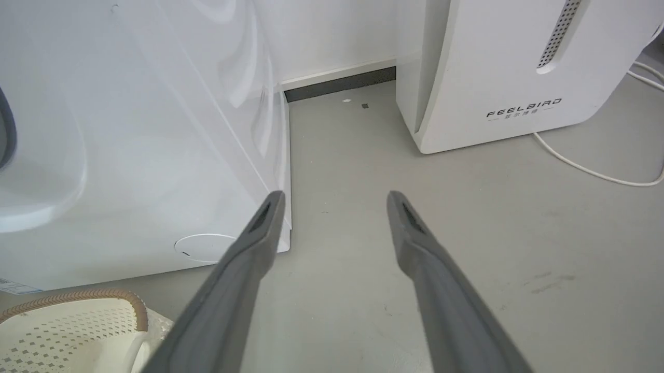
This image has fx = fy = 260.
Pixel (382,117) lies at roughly 68 cm from the camera.
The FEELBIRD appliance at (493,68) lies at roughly 40 cm from the camera.
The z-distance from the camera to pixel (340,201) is 55 cm.
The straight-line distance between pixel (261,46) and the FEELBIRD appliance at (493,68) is 47 cm.
